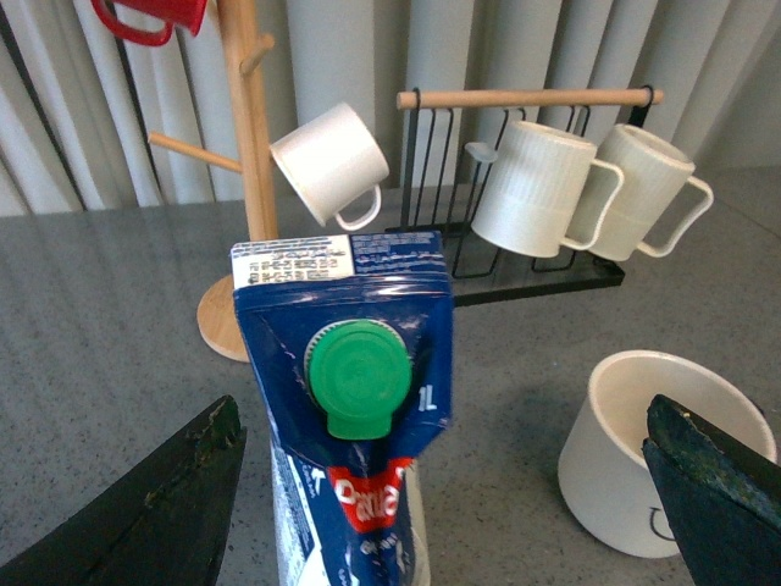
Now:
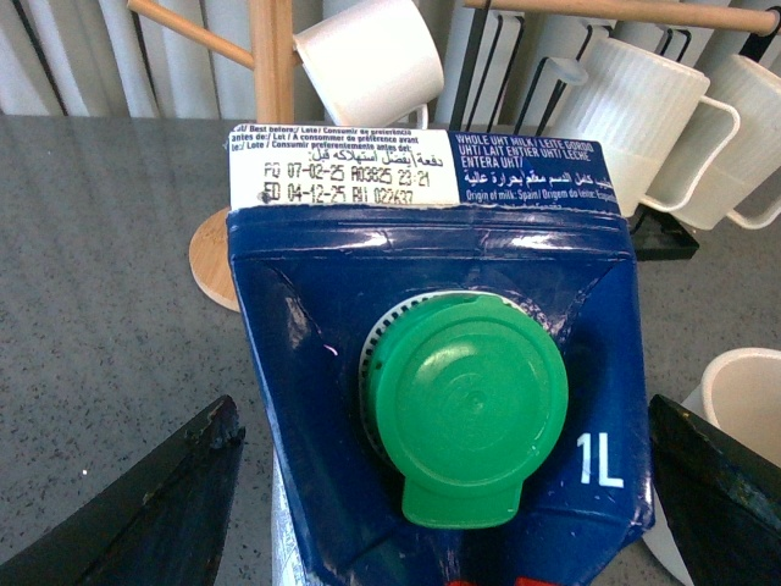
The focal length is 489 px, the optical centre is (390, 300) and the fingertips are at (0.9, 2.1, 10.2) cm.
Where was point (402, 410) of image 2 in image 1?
[324, 380]
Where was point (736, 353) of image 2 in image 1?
[620, 355]
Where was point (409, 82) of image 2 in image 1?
[359, 173]
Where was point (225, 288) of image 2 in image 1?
[228, 343]
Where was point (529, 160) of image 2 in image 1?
[393, 246]
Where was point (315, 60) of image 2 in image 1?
[286, 164]
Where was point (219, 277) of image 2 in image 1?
[223, 334]
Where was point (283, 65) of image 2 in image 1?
[263, 167]
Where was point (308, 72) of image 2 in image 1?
[282, 171]
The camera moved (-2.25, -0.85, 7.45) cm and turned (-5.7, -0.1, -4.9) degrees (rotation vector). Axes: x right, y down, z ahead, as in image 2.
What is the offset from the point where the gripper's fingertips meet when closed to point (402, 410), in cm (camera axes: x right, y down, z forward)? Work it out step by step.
In image 1: (324, 380)
Lens distortion: small
Corrected for the turn = (324, 380) rotated by (5.7, 0.1, 4.9) degrees = (321, 325)
Parallax in y = 325 - 410 = -85 px
Pixels from centre = 325 - 300 = 25 px
Depth = (focal length * move down - pixels from centre * move ahead) / parallax = (489 * (-0.85) - 25 * 7.45) / (-85) = (-415.65 - 186.25) / (-85) = -601.9 / (-85) = 7.1 cm
Right of the camera = (x - centre x) * depth / focal length = (402 - 390) * 7.1 / 489 = 0.2 cm
Down from the camera = (y - centre y) * depth / focal length = (410 - 300) * 7.1 / 489 = 1.6 cm
Offset = (right, down, depth) - fingertips = (0.2, 1.6, 7.1) - (0.9, 2.1, 10.2) = (-0.7, -0.5, -3.1) cm
Is that point where the fingertips would close? no
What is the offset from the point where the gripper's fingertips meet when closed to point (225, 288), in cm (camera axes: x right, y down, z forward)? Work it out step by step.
In image 1: (228, 343)
Lens distortion: small
Corrected for the turn = (228, 343) rotated by (5.7, 0.1, 4.9) degrees = (228, 280)
Parallax in y = 280 - 288 = -8 px, too small to triangulate
Depth by eye: about 31.8 cm
Right of the camera = (x - centre x) * depth / focal length = (225 - 390) * 31.8 / 489 = -10.7 cm
Down from the camera = (y - centre y) * depth / focal length = (288 - 300) * 31.8 / 489 = -0.8 cm
Offset = (right, down, depth) - fingertips = (-10.7, -0.8, 31.8) - (0.9, 2.1, 10.2) = (-11.6, -2.9, 21.6) cm
Is that point where the fingertips would close? no
